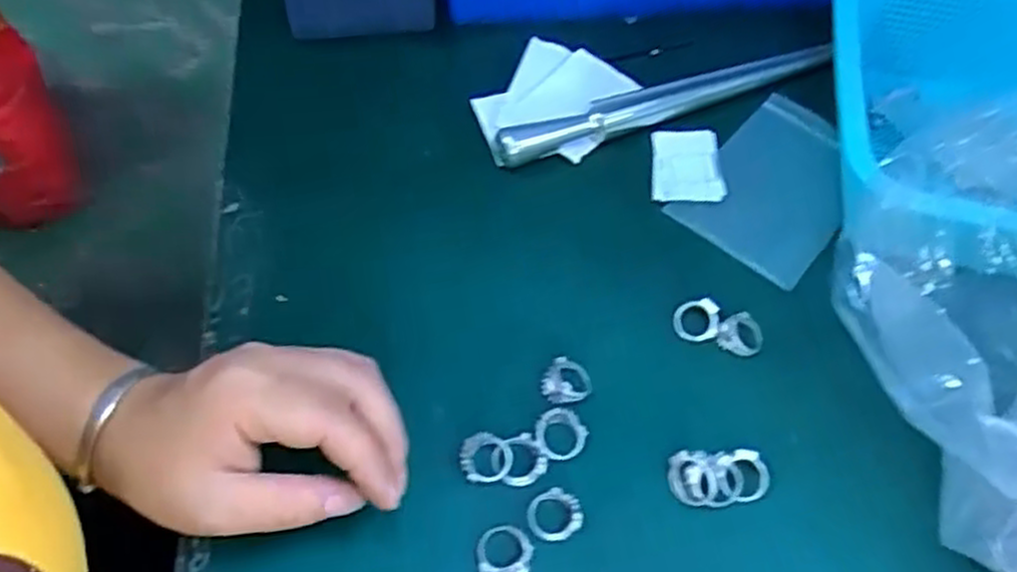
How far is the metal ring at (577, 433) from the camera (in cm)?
35.7
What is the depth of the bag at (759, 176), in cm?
43.7
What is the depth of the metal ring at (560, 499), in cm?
33.8
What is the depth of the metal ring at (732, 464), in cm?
34.9
